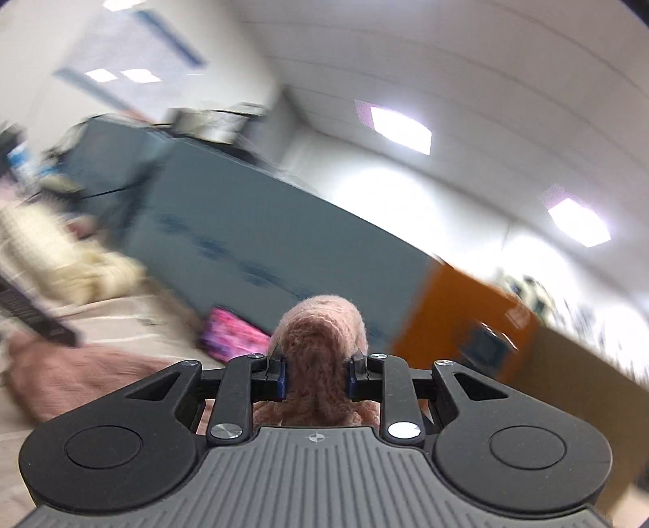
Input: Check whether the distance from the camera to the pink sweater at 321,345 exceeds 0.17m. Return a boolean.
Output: false
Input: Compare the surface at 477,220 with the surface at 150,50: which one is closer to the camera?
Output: surface at 150,50
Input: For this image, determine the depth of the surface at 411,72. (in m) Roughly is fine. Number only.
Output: 2.1
